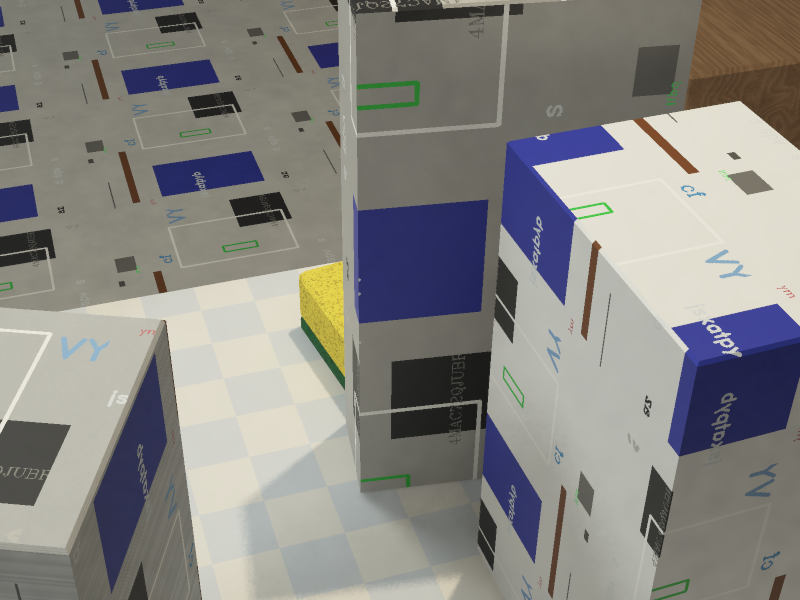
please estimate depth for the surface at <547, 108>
355 mm.
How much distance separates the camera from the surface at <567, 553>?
339 mm.
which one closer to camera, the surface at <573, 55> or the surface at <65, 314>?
The surface at <65, 314>.
